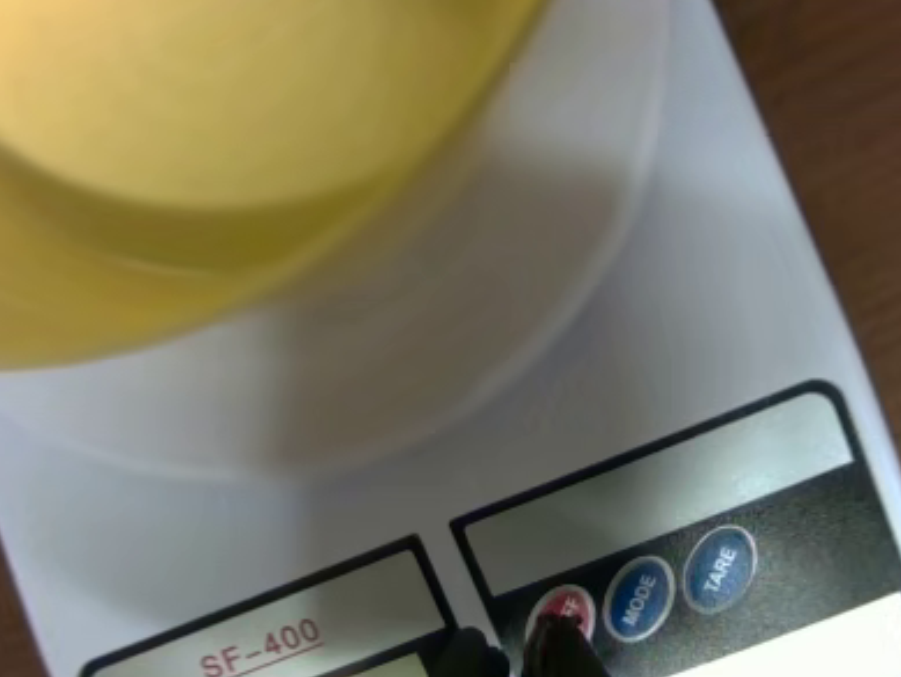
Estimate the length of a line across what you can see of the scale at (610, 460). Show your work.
Real size ≈ 15.0 cm
Edge pixels: (30, 619), (841, 315)
Size in pixels = √((841 - 30)² + (619 - 315)²) = 866 px
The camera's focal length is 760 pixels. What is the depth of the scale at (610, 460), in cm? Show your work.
Depth = focal length × real size / size in pixels = 760 × 15.0 / 866 = 13.2 cm
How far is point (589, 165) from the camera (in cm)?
11.2
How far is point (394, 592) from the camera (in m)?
0.129
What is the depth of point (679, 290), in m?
0.123
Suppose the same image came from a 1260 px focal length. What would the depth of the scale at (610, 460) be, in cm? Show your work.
Depth = focal length × real size / size in pixels = 1260 × 15.0 / 866 = 21.8 cm
